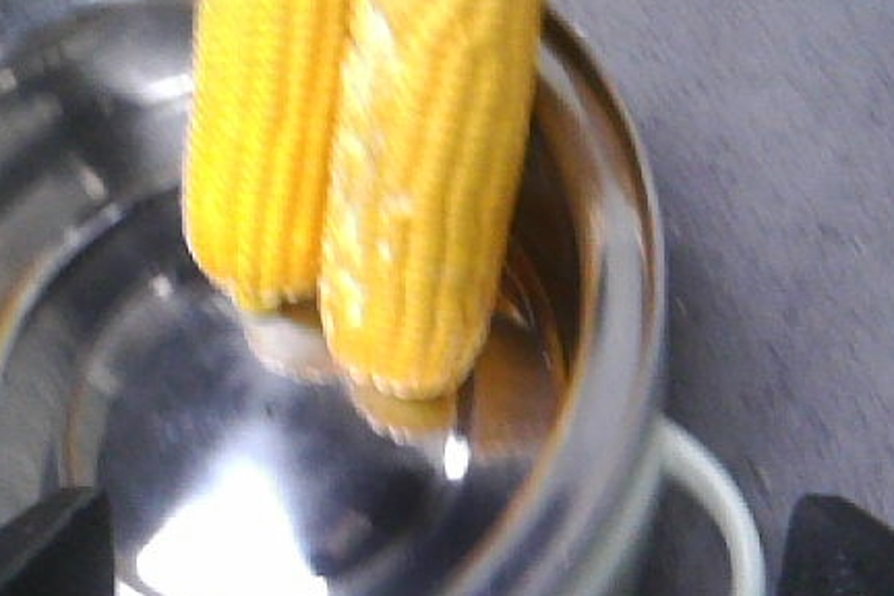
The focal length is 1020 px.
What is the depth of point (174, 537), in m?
0.331
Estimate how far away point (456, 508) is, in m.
0.318
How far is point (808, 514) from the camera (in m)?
0.114
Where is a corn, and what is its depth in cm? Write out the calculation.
Position in the image: (272, 27)
Endpoints: (197, 62), (337, 82)
Apparent size = sqrt((337 - 197)^2 + (82 - 62)^2) = 141 px
Actual size: about 3.9 cm
Distance = focal length * actual size / apparent size = 1020 * 3.9 / 141 = 28.2 cm
